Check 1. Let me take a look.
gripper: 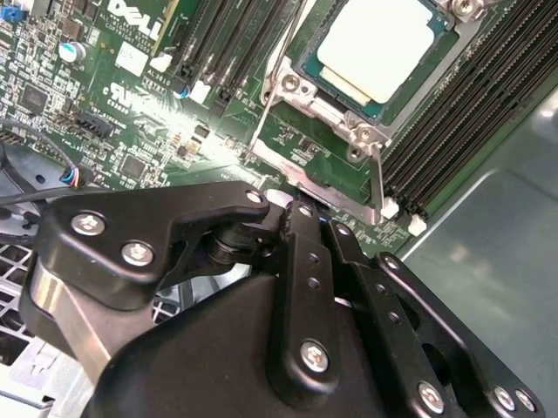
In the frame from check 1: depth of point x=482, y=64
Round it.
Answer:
17 centimeters
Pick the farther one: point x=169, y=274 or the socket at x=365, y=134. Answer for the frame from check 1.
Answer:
the socket at x=365, y=134
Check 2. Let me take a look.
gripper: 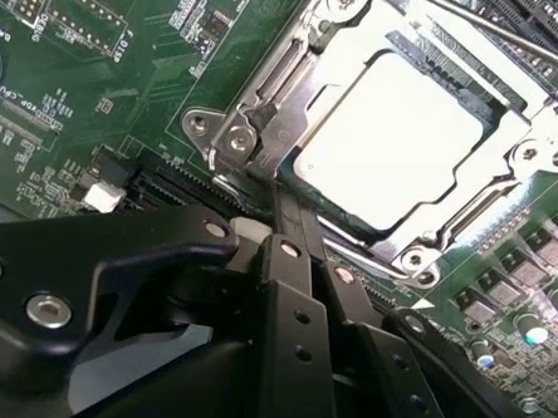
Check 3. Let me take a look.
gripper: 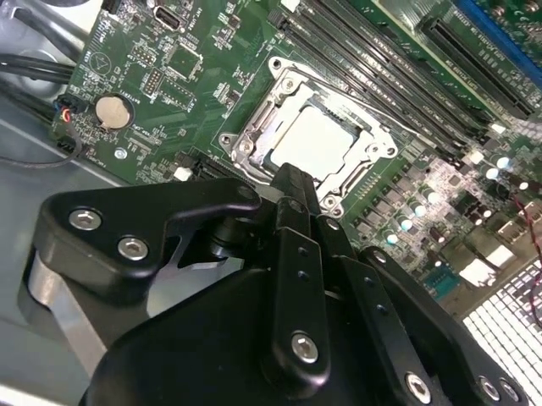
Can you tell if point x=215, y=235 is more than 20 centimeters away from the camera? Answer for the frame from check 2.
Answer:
nope
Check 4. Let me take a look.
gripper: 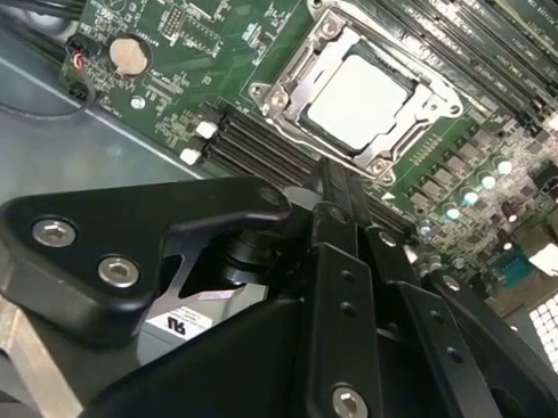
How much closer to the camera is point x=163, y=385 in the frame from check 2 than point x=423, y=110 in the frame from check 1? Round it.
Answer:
11 centimeters
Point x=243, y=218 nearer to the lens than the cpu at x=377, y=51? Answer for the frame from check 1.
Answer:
yep
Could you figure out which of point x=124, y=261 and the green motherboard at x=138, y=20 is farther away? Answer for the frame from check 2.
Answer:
the green motherboard at x=138, y=20
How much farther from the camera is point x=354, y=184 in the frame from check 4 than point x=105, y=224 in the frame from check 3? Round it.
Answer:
8 centimeters
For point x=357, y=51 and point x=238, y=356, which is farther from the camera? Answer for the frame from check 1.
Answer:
point x=357, y=51
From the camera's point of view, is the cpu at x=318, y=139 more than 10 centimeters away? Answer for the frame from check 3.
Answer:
yep
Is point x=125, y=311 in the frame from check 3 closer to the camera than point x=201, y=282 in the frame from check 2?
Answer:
yep
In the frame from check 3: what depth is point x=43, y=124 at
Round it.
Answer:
22 centimeters
